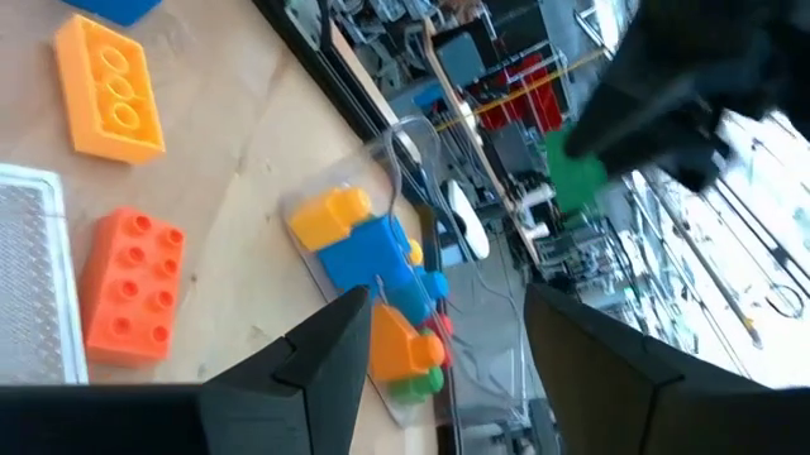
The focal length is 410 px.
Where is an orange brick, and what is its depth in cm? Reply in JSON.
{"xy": [130, 276], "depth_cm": 17.2}
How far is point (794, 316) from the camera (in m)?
3.463
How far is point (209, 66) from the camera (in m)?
0.302
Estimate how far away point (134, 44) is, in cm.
21.3
